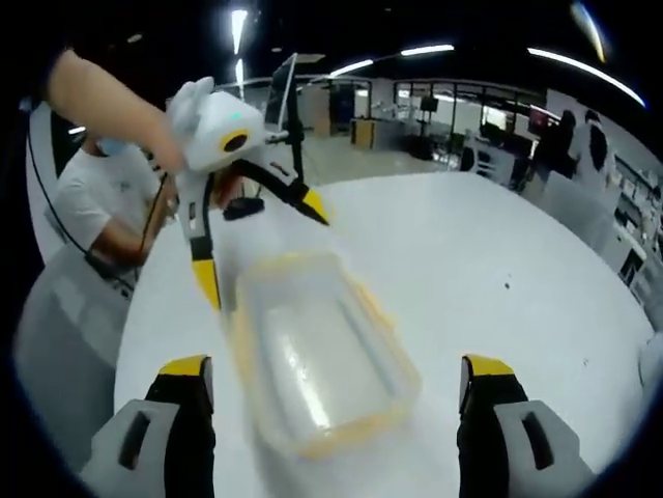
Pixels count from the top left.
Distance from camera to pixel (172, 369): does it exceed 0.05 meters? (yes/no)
Yes.
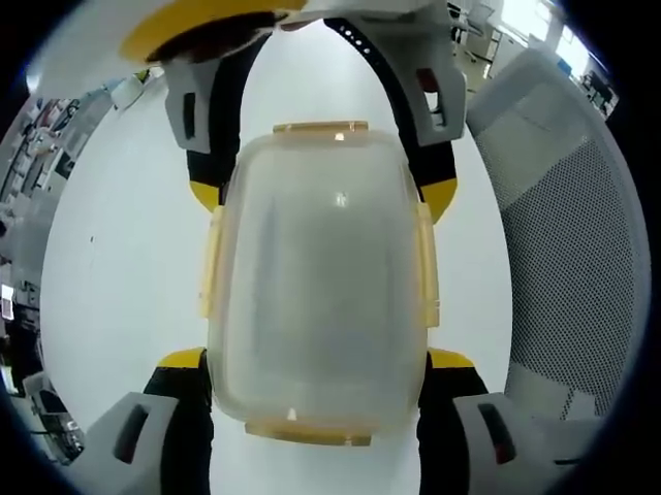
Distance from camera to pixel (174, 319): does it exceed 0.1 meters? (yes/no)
Yes.
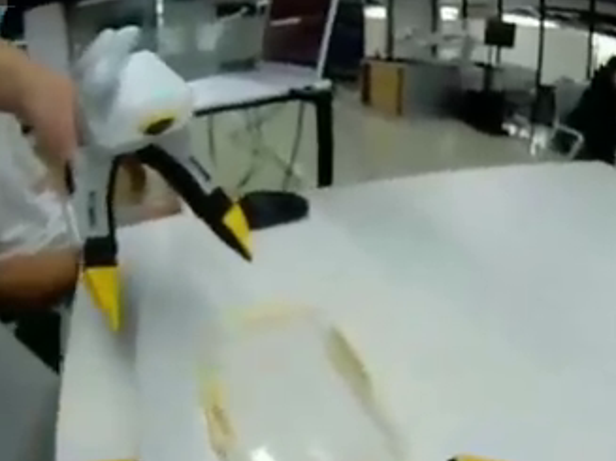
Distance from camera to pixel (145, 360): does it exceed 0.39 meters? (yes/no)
No.
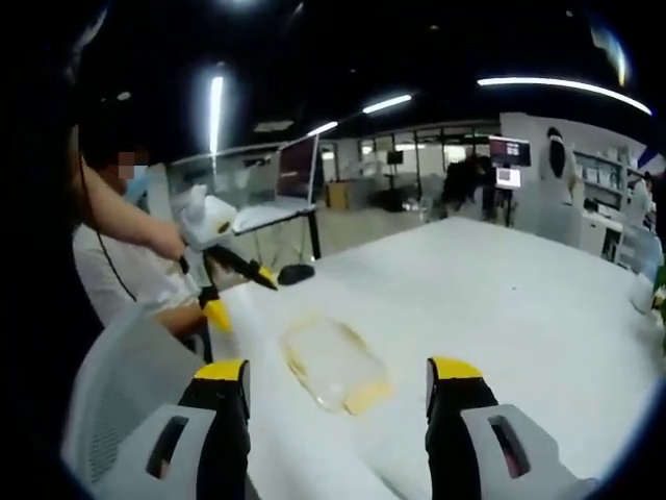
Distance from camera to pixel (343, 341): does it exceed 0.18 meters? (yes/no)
Yes.
